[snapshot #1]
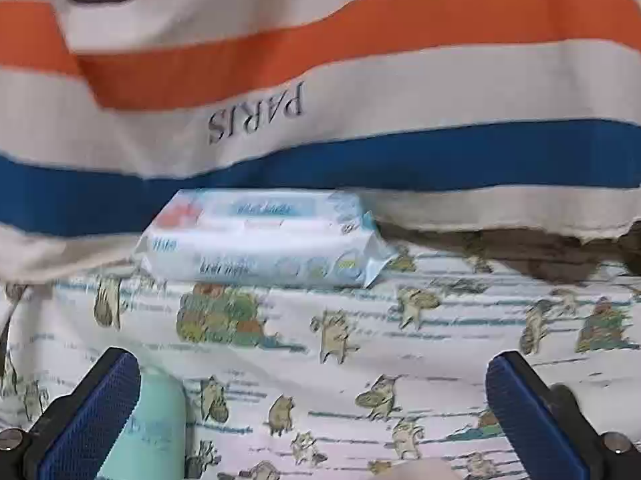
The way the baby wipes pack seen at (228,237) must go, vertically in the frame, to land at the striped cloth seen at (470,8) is up.
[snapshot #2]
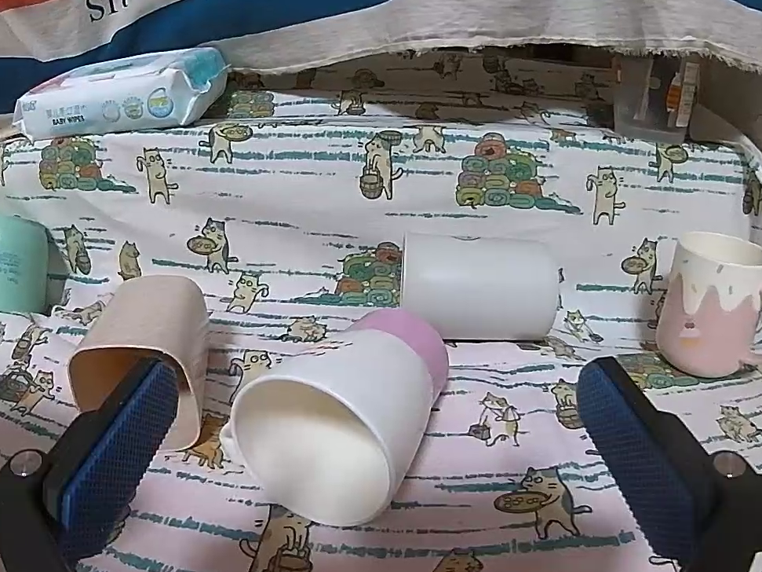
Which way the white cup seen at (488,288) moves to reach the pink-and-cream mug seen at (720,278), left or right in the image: right.
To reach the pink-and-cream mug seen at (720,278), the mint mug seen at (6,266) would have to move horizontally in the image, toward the right.
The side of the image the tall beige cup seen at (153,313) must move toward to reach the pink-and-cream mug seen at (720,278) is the right.
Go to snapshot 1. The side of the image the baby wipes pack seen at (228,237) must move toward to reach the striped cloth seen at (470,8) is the right.
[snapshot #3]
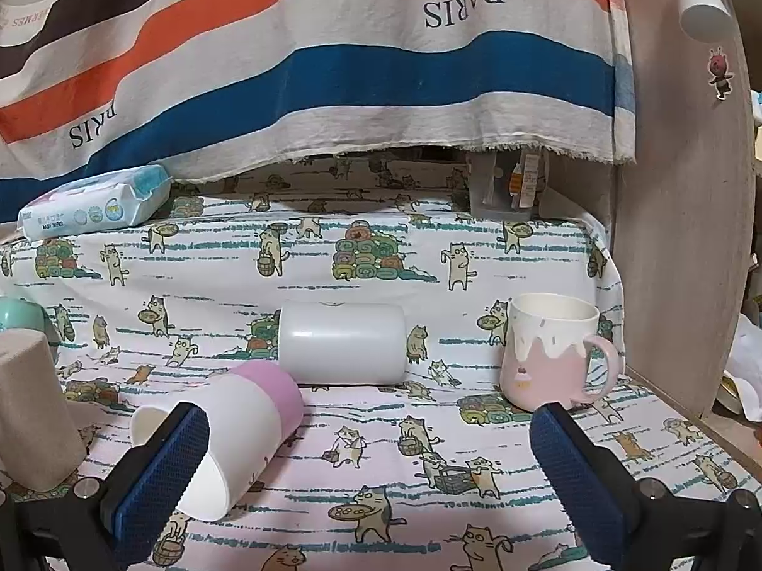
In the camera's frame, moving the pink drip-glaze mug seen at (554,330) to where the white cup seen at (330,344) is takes 18.2 centimetres to the left, 1.5 centimetres down and 4.5 centimetres forward.
